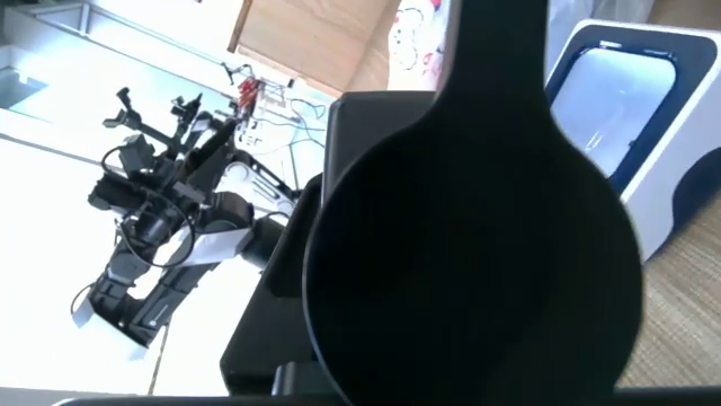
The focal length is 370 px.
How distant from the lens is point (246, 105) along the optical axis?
97.61 inches

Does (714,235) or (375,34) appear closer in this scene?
(714,235)

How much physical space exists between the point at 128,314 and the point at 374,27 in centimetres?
70.7

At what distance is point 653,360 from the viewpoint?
0.20m

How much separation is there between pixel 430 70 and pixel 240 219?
1.135 ft

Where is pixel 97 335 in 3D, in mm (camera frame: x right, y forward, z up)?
(-411, 579, -214)

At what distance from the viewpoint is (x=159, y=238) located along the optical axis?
539 mm

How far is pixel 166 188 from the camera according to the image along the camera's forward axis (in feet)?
1.68

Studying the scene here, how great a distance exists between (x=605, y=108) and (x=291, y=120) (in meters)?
2.71

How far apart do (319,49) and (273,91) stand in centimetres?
194.6

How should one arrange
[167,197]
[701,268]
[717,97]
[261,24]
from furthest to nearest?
[261,24], [167,197], [701,268], [717,97]

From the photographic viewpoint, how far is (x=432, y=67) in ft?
1.46

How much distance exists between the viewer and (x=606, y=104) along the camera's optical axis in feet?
0.66

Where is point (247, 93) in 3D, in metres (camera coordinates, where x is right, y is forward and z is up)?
(-0.754, 2.526, 0.736)

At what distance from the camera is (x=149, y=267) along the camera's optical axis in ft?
1.80

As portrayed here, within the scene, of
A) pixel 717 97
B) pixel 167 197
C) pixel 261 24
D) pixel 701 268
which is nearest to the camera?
pixel 717 97

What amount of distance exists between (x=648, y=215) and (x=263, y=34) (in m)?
0.73

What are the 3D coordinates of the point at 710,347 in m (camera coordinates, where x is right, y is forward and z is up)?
(0.175, 0.181, -0.073)

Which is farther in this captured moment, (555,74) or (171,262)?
(171,262)

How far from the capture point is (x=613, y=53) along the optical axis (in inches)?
7.83

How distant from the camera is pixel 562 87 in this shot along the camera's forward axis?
22.6cm

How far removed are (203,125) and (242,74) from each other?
2.382 feet

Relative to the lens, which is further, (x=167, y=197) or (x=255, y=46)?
(x=255, y=46)
